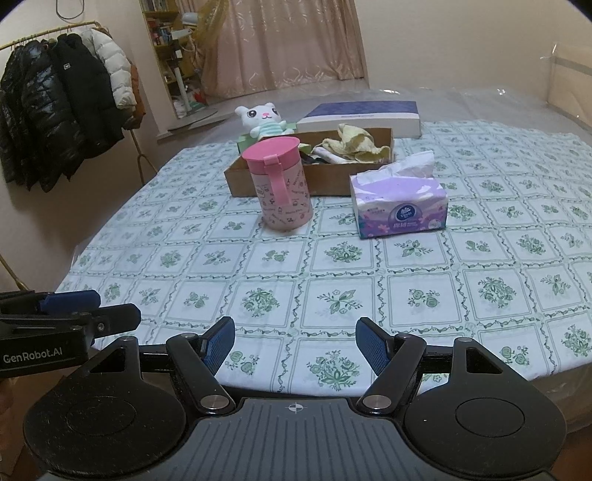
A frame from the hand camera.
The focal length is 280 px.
If the photo were cut vertically halfway between the pink jug at (x=274, y=162) and the purple tissue pack at (x=389, y=206), would the purple tissue pack at (x=389, y=206) be on the left or right piece?
Answer:
right
Counting pixel columns from the left edge, does the pink jug at (x=274, y=162) sit in a higher-numbered column than the purple tissue pack at (x=389, y=206)?
Answer:
no
